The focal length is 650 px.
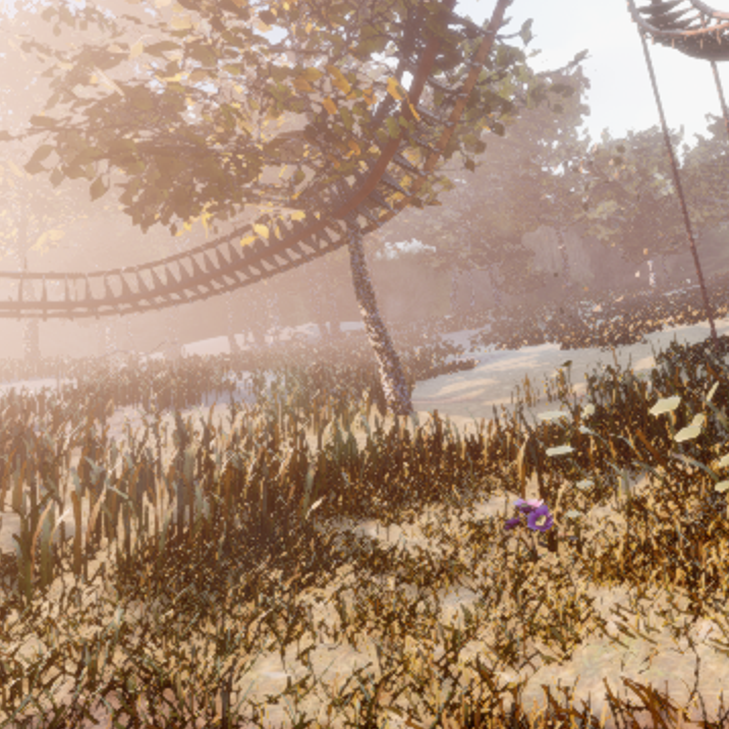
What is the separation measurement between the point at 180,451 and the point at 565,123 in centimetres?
6613

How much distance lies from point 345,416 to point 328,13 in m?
11.3

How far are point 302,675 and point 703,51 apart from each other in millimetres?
19873

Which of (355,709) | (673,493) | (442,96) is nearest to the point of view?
(355,709)

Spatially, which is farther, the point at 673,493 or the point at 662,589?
the point at 673,493

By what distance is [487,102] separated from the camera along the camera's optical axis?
1930cm

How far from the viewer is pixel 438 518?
11380 mm

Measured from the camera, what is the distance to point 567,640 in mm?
6209

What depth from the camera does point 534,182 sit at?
7296cm

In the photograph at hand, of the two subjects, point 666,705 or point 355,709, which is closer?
point 666,705

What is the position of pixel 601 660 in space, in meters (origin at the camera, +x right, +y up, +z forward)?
(2.17, -2.61, 6.09)

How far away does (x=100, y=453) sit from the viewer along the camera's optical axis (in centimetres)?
1530

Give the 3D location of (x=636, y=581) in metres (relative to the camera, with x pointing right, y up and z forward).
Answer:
(3.05, -2.36, 7.32)

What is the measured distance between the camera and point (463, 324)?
77950 millimetres

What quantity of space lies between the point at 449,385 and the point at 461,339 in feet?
113

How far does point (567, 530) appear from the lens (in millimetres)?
9547

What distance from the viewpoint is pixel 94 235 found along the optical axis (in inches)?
2509

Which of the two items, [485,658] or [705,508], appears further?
[705,508]

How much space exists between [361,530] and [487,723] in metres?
5.73

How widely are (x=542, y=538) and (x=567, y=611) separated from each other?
7.88 feet

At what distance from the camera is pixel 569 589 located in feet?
26.6

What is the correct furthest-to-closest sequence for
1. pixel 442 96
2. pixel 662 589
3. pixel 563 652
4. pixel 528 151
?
1. pixel 528 151
2. pixel 442 96
3. pixel 662 589
4. pixel 563 652

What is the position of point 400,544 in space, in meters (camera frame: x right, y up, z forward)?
(0.59, -2.45, 9.72)
